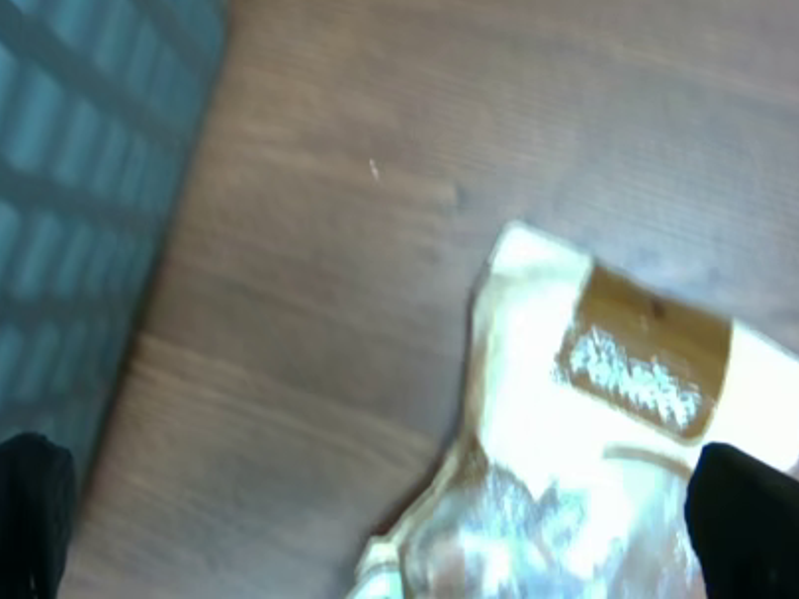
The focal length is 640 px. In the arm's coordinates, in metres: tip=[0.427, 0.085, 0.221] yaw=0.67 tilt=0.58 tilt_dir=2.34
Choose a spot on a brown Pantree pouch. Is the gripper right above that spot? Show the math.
Brown Pantree pouch: pixel (618, 378)
Where the gripper would land: (399, 368)
Offset right in the image ≈ 0.097 m
Offset up in the image ≈ -0.002 m
Image right, in the arm's axes = (cos(yaw), sin(yaw)) = (cos(0.67), sin(0.67)) = (0.784, 0.621)
Image up, in the arm's axes = (-sin(yaw), cos(yaw)) = (-0.621, 0.784)
Move = offset right × image right + offset up × image up = 0.097 × (0.784, 0.621) + (-0.002) × (-0.621, 0.784) = (0.077, 0.059) m
Goal = tip + move = (0.427, 0.085) + (0.077, 0.059) = (0.504, 0.144) m
Length of the move = √(0.077² + 0.059²) = 0.097 m
Lined up (within 0.02 m)? 0.097 ≥ 0.02, so no
